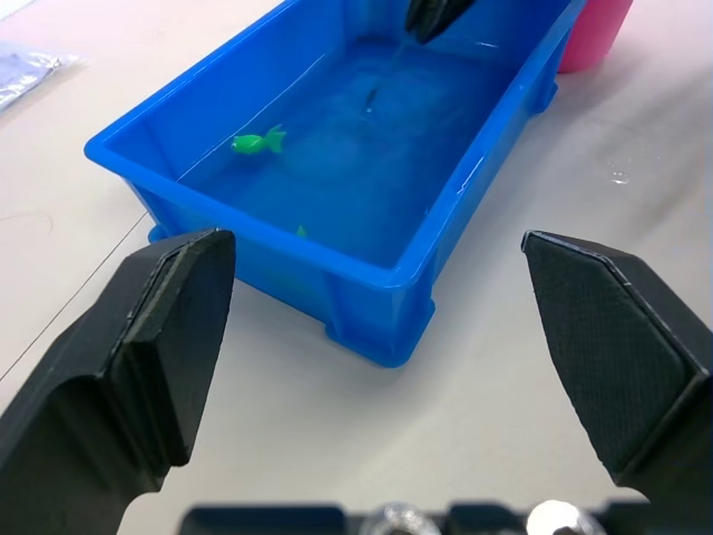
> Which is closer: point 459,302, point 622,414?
point 622,414
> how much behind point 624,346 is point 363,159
22.4 cm
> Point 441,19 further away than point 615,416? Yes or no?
yes
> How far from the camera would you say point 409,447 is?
19.5 cm
